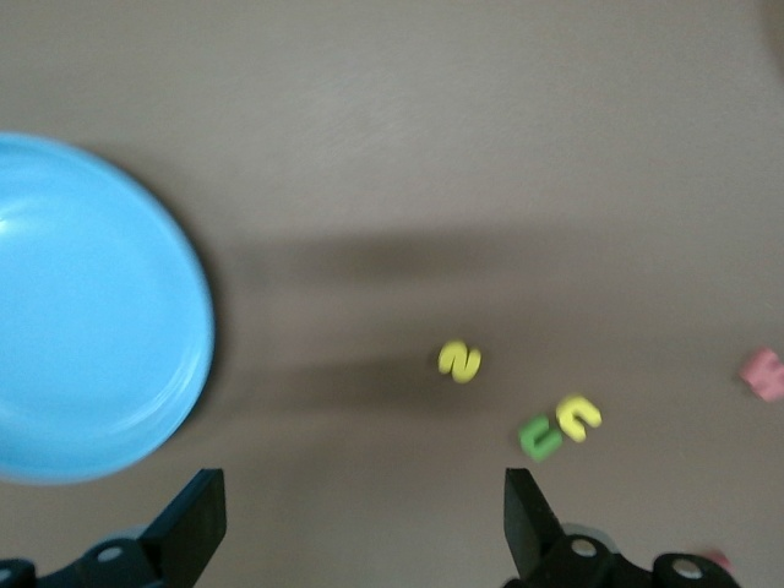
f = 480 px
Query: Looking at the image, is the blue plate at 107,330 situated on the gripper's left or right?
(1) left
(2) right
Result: (1) left
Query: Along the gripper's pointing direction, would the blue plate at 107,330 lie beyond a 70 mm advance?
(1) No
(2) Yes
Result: (2) Yes
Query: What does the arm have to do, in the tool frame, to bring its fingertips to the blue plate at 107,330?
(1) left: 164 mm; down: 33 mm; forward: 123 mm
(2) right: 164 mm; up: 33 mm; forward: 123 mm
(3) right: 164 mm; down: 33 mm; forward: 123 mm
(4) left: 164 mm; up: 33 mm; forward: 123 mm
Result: (4) left: 164 mm; up: 33 mm; forward: 123 mm
